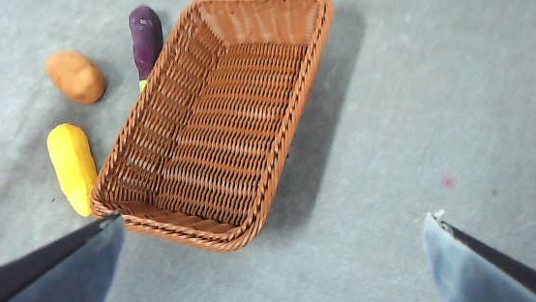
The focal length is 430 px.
> If the camera panned left, would the potato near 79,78's distance from the centre of the view grow?
no
> On a crowded shelf, which would be harder to squeeze into a gap, the reddish-brown woven wicker basket near 192,169 or the potato?
the reddish-brown woven wicker basket
> If the arm reached for the image centre instead of the potato, which way would it be off from the potato, left or right?
right
